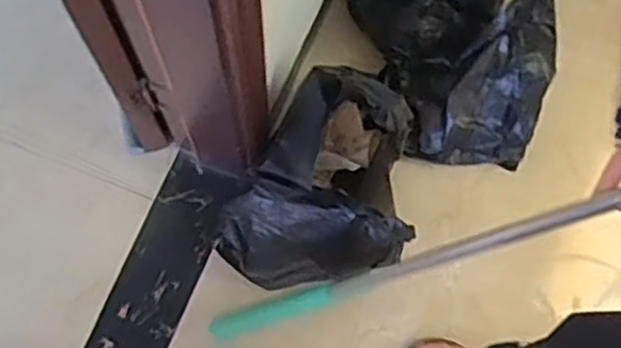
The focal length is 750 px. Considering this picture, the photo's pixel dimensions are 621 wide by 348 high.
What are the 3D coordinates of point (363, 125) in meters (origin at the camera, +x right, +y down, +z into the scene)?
(0.094, -0.085, 1.322)

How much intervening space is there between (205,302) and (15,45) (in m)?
0.564

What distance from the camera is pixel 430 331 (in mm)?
1319

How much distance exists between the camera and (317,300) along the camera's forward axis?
111.1 centimetres

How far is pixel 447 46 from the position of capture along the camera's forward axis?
1360 millimetres

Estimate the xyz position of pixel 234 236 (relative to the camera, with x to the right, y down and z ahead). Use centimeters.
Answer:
(-12.6, 10.4, 125.0)

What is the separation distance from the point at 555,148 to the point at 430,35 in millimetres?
344

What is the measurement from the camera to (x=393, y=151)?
1301 mm

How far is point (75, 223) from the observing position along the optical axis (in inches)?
54.71

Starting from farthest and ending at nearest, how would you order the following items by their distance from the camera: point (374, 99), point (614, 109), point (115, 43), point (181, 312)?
point (614, 109) > point (181, 312) > point (374, 99) > point (115, 43)

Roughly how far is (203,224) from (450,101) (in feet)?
1.639

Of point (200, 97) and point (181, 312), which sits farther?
point (181, 312)

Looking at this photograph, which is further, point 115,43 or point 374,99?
point 374,99

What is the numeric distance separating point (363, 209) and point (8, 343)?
73.1cm

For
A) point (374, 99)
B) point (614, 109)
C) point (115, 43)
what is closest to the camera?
point (115, 43)

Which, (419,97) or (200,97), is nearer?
(200,97)

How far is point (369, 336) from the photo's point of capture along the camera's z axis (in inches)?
51.53

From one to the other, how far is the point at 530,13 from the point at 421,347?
60.2 cm

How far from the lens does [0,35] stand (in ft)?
4.341

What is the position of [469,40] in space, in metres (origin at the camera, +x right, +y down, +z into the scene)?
(0.290, -0.244, 1.366)

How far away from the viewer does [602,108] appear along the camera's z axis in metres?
1.458

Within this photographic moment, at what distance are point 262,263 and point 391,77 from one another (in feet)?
1.340

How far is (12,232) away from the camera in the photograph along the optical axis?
4.675 feet
